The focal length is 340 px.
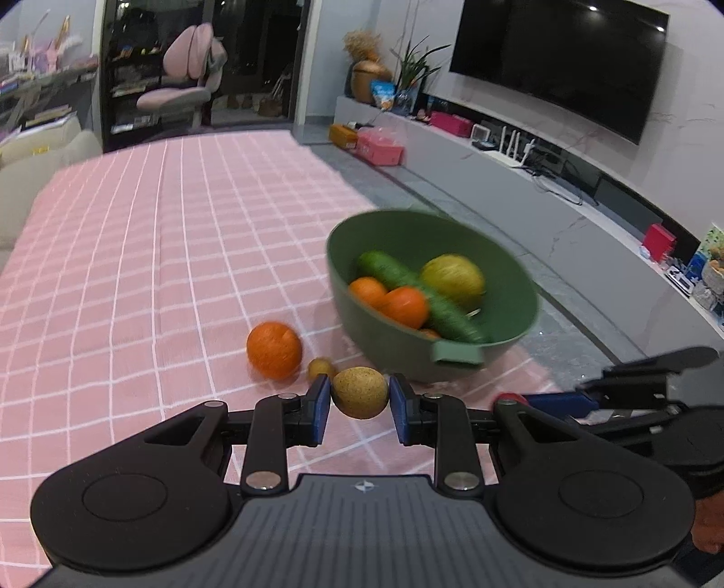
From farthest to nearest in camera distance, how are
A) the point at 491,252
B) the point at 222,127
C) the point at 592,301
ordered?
the point at 222,127
the point at 592,301
the point at 491,252

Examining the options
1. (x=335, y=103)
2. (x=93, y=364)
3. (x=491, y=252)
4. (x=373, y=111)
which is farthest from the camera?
(x=335, y=103)

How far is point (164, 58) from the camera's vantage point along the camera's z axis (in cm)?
148.0

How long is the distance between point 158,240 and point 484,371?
0.426 meters

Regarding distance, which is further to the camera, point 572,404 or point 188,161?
point 188,161

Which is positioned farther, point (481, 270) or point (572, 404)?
point (481, 270)

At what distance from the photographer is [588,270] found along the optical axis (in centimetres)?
117.4

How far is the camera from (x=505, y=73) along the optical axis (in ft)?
4.355

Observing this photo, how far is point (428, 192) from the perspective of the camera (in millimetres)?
1737

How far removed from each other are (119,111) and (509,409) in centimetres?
305.1

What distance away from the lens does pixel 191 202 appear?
0.473 m

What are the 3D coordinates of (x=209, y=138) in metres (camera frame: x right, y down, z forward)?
(-0.420, -0.443, 0.763)

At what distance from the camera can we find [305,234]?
443mm

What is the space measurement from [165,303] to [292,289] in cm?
13.8

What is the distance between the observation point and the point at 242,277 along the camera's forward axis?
35.5 cm

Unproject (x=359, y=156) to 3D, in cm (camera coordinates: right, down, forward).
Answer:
(-3.2, -95.2, 205.7)

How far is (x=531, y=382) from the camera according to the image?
0.304 meters

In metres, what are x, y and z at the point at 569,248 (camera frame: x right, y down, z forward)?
(0.870, -0.229, 1.229)

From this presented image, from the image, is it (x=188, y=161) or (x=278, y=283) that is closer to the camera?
(x=278, y=283)

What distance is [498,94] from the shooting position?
4.950 ft

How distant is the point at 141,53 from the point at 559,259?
9.310 feet

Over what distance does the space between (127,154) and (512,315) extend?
91.3cm

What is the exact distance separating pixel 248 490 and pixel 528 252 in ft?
5.210
